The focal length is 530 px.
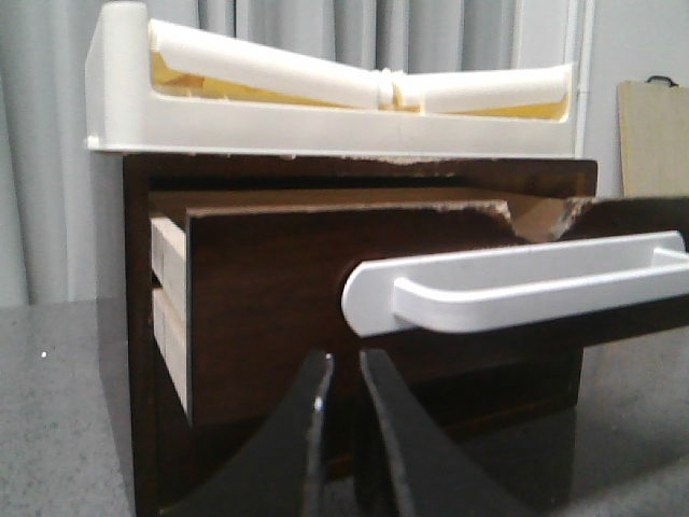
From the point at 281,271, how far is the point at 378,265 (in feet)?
0.122

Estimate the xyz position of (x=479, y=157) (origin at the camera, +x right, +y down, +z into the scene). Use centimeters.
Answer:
(9.0, -5.3, 35.8)

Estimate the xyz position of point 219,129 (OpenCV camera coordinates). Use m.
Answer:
(-0.066, -0.056, 0.277)

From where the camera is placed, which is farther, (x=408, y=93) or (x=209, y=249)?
(x=408, y=93)

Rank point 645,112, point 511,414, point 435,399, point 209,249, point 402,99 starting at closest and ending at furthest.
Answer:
point 209,249 → point 402,99 → point 435,399 → point 511,414 → point 645,112

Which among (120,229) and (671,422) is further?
(671,422)

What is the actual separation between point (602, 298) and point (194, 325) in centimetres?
15.8

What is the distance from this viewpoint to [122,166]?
0.854 ft

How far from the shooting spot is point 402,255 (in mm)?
206

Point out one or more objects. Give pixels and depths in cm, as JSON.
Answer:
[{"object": "white tray", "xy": [323, 127], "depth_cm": 30.5}, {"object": "open drawer", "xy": [345, 312], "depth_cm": 19.2}]

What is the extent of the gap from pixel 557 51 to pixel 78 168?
3.052ft

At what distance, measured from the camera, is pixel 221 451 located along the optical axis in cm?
31.1

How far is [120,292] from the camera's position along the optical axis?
0.979ft

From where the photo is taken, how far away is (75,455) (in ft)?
1.249

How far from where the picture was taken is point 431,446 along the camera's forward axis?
0.077 meters

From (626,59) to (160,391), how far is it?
127.1 centimetres

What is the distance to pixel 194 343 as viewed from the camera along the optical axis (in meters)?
0.172

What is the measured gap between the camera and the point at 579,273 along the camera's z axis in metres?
0.248
